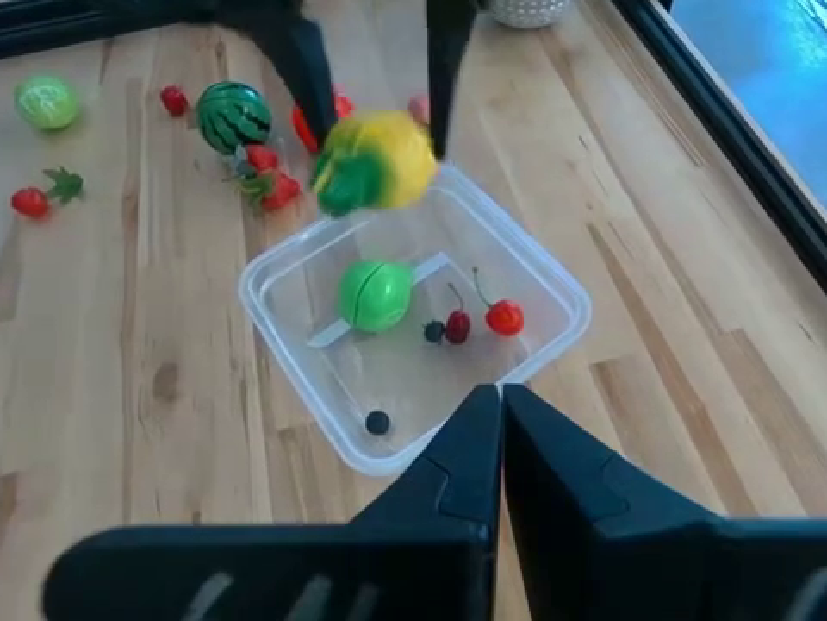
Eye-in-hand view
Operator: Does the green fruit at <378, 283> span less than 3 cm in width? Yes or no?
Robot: No
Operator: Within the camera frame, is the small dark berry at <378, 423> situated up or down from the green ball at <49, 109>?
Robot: down
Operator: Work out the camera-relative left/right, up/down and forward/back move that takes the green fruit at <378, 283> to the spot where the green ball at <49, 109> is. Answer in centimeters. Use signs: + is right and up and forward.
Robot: [-32, 17, 13]
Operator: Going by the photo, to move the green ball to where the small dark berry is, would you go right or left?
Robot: right
